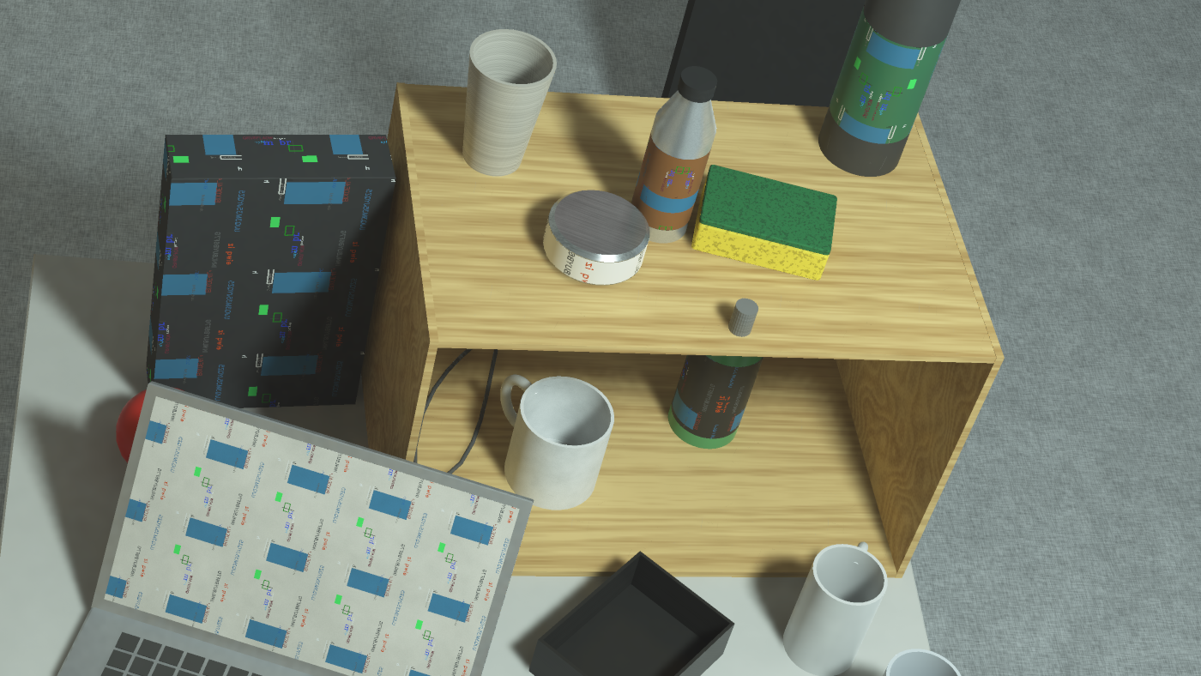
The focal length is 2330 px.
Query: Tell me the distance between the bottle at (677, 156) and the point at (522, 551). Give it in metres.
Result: 0.41 m
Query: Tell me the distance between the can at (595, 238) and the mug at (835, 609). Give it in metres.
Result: 0.39 m
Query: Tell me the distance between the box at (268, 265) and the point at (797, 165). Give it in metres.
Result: 0.48 m
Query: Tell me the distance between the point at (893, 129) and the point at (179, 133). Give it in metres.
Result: 1.59 m
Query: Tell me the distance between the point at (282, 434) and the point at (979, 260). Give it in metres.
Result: 1.83 m
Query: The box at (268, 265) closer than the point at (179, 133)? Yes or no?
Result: Yes
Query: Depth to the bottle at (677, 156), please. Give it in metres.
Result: 1.90 m
